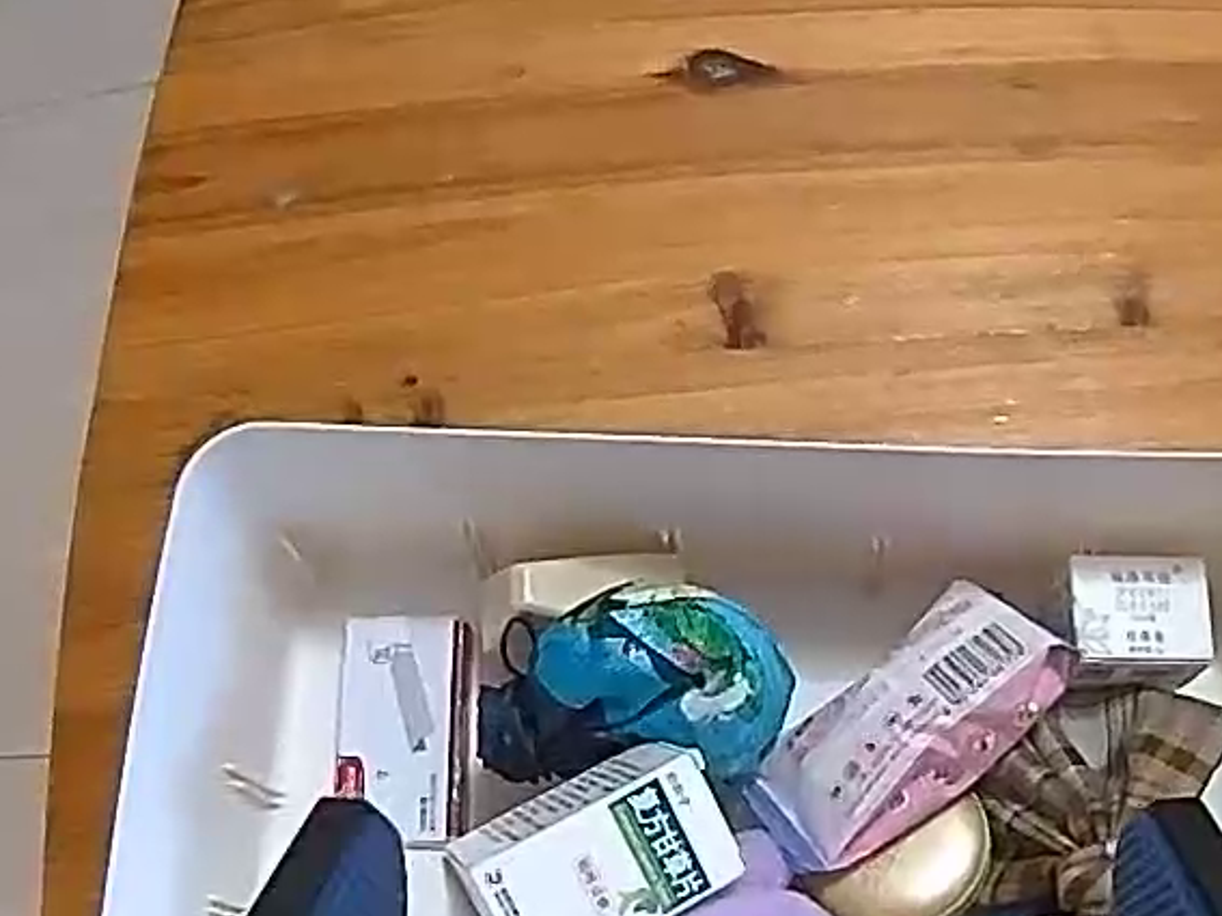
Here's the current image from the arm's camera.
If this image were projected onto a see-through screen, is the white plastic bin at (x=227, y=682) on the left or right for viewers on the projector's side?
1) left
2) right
1)
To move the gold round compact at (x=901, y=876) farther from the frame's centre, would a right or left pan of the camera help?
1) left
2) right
1)
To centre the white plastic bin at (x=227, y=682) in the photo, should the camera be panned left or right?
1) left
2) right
1)
